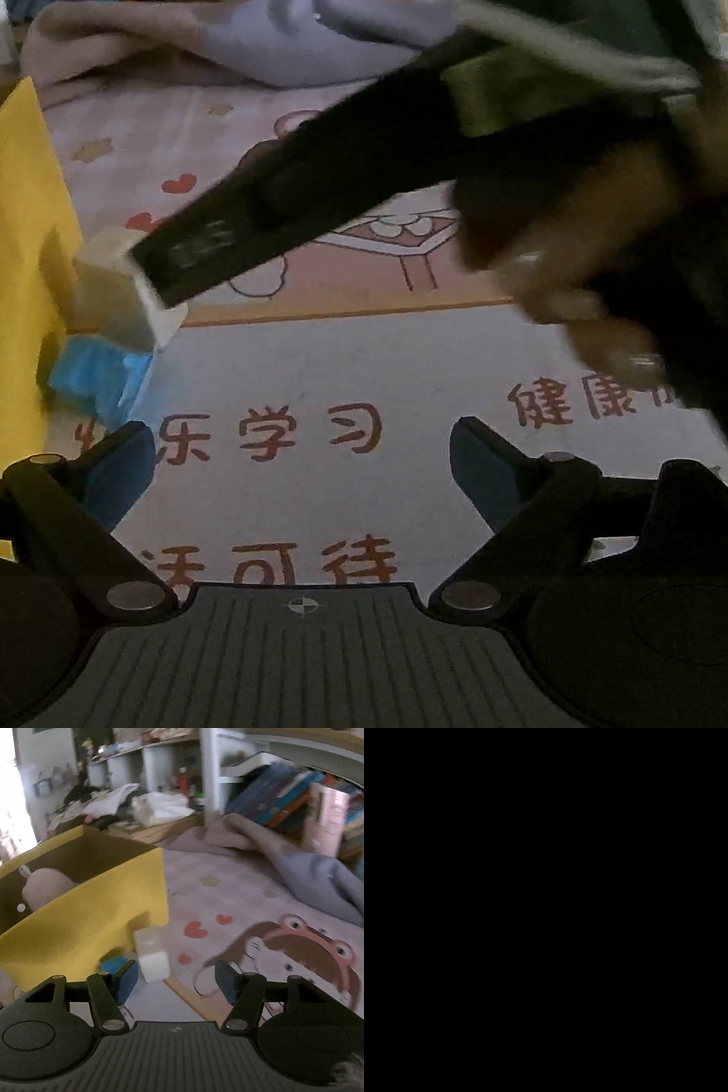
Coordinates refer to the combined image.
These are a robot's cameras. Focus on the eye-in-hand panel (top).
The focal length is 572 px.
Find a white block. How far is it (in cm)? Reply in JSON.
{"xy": [120, 290], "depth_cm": 24.8}
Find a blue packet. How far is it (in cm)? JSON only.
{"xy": [98, 378], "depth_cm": 23.9}
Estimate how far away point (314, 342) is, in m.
0.276
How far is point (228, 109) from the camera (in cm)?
45.4
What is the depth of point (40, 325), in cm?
25.2
